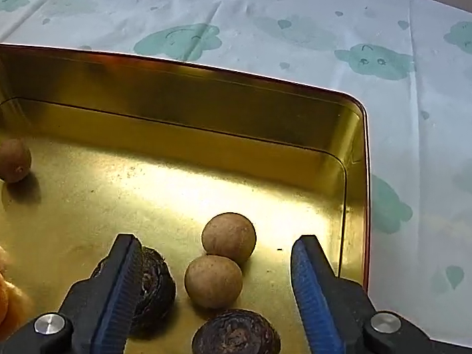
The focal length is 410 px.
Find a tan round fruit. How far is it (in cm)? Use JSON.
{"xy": [212, 278], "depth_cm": 16.8}
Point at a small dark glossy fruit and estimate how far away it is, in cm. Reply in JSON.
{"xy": [238, 345], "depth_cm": 14.6}
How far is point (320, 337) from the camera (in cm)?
8.2
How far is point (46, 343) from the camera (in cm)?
6.9
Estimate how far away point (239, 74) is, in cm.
21.0
